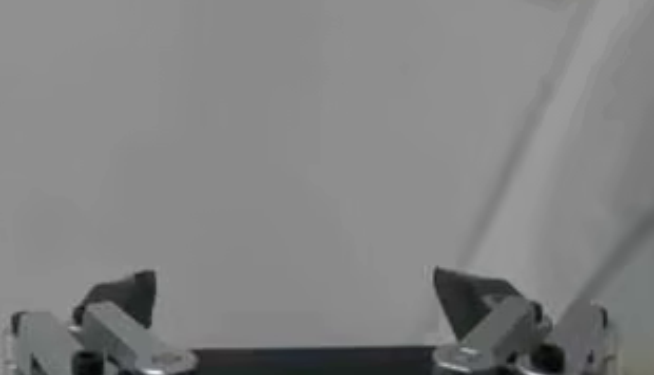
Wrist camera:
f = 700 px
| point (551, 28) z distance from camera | 27 inches |
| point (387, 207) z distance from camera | 29 inches |
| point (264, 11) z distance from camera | 27 inches |
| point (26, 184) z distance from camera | 28 inches |
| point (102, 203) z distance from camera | 29 inches |
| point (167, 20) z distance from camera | 27 inches |
